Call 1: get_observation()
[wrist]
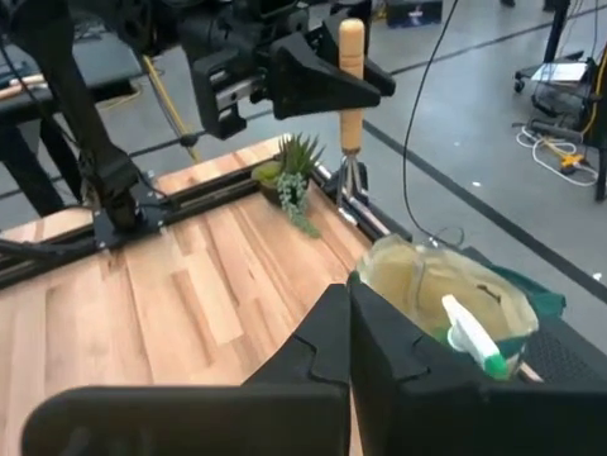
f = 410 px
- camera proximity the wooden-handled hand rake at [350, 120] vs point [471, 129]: wooden-handled hand rake at [350, 120]
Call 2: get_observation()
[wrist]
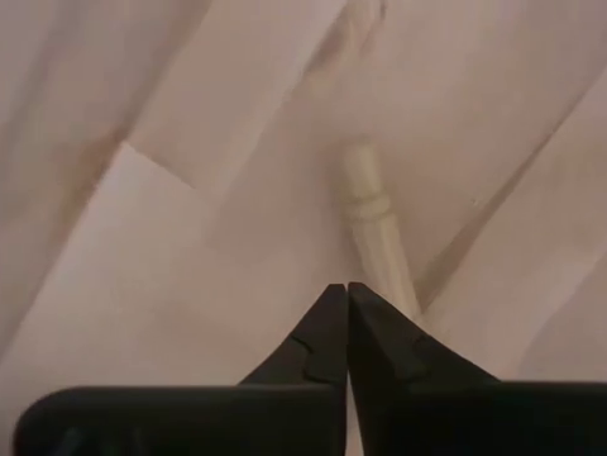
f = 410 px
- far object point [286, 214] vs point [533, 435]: point [286, 214]
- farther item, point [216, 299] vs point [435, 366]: point [216, 299]
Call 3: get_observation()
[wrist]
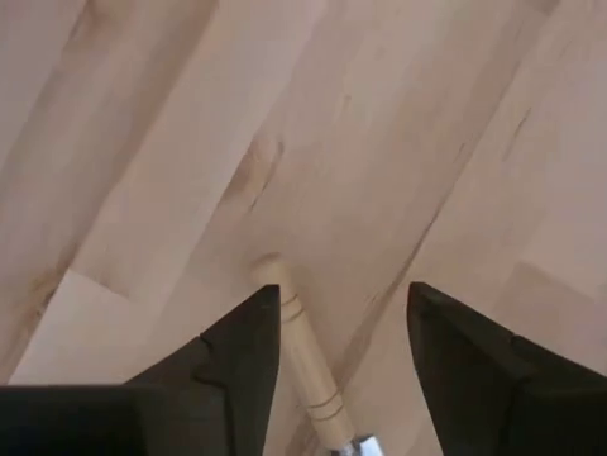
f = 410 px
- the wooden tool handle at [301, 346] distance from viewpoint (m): 0.183
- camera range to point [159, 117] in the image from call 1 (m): 3.229
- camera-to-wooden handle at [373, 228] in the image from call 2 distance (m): 0.153
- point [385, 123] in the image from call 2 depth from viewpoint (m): 0.156
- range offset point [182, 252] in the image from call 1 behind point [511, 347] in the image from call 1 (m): 0.357
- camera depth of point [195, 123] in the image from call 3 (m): 0.184
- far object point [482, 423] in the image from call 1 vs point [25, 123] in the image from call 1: point [25, 123] in the image from call 1
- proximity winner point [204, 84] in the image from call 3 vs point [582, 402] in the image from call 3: point [582, 402] in the image from call 3
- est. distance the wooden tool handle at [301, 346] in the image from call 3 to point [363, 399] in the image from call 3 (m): 0.044
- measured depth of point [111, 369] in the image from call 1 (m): 0.567
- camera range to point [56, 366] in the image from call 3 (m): 0.188
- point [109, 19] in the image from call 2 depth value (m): 0.155
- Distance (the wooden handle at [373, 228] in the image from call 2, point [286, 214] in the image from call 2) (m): 0.035
